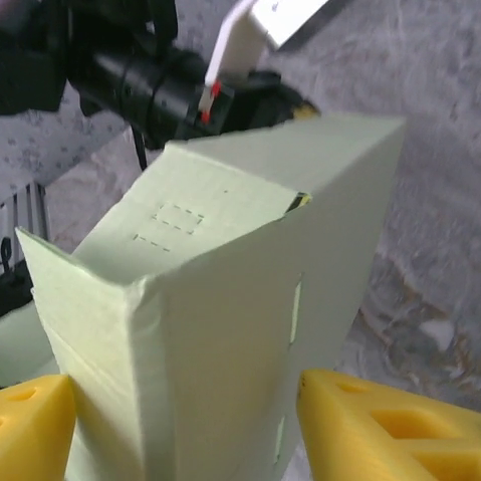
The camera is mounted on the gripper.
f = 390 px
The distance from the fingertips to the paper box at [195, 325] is 3 centimetres.
